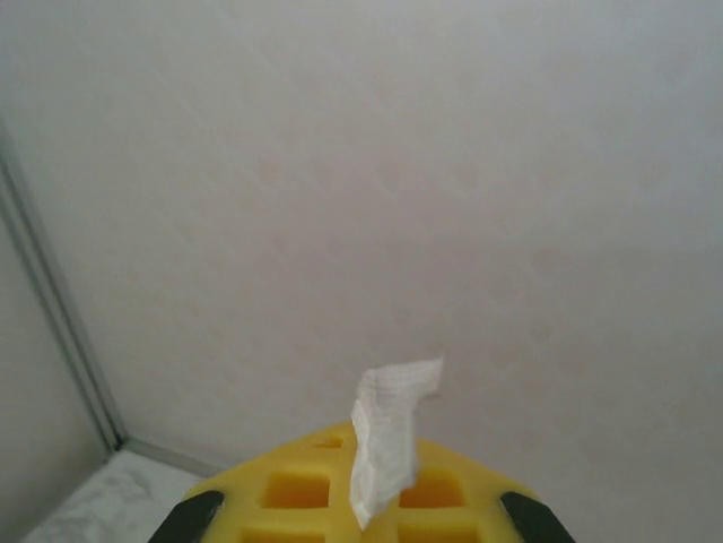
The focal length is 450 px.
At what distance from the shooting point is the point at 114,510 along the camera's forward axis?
0.655 meters

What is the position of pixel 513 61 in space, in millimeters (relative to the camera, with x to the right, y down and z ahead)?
(108, -152, 316)

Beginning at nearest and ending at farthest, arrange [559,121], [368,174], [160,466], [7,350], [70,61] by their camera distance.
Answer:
[559,121], [368,174], [70,61], [7,350], [160,466]

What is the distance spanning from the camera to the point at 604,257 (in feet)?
1.152

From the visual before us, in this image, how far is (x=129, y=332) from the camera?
66.3cm

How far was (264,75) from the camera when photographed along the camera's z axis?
393mm

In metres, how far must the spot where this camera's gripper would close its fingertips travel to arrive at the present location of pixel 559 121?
0.307

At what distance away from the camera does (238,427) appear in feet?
2.150

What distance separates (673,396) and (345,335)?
0.309 meters

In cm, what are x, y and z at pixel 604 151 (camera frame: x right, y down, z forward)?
(17.5, -8.9, 31.9)

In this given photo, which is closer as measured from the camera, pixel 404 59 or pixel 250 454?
pixel 404 59

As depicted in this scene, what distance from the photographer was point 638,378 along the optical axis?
0.384 metres

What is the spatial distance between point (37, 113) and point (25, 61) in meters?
0.058

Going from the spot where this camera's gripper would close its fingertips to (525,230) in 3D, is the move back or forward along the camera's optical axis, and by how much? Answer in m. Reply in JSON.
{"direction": "forward", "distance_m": 0.272}

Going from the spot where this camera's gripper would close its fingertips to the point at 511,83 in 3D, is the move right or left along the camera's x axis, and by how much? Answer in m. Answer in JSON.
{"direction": "right", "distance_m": 0.108}

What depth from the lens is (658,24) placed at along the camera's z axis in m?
0.278

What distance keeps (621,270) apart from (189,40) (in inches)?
16.78

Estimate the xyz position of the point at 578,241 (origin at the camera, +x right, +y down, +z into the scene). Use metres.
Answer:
(0.173, -0.027, 0.353)

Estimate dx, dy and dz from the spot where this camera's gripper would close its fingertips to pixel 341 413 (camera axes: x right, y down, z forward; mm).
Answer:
(-25, 135, 457)

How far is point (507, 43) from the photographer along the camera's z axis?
0.313 metres

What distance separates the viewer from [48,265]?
660mm

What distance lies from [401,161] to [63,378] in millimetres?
681

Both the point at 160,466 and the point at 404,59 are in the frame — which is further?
the point at 160,466

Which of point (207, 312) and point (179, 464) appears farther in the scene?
point (179, 464)

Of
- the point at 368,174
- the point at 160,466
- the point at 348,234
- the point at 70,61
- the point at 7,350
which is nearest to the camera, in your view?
the point at 368,174

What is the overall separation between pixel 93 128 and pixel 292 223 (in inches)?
10.64

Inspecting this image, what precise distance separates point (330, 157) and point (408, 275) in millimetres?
131
